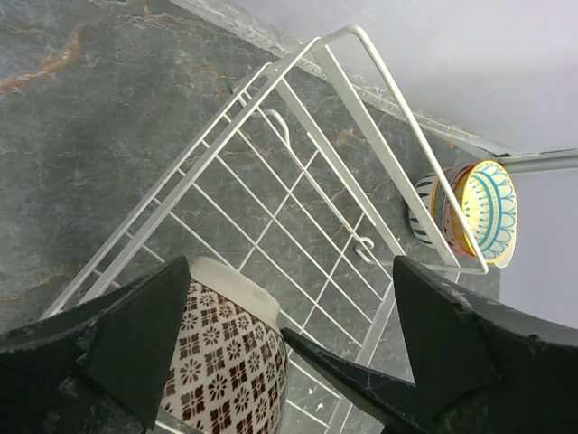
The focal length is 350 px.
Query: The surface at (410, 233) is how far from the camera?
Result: 49.0 cm
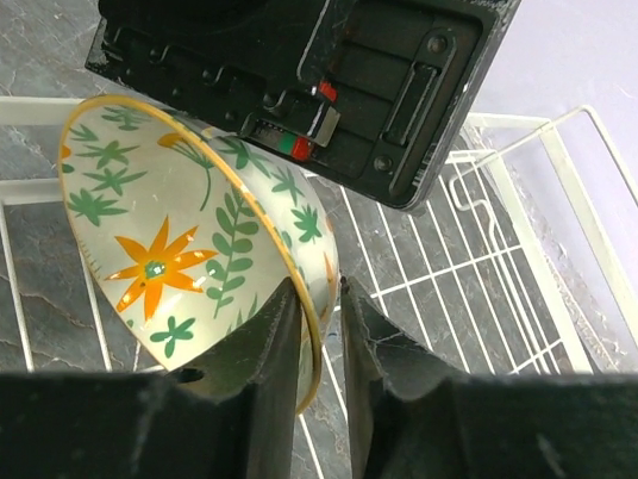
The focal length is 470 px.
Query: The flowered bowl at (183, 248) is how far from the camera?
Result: 20.0 cm
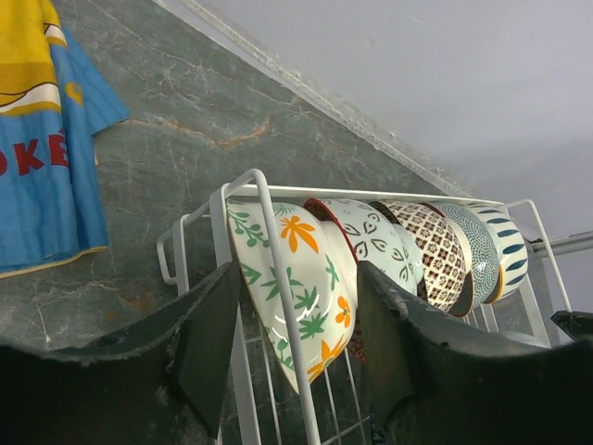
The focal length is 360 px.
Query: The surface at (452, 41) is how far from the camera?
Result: 35.1 cm
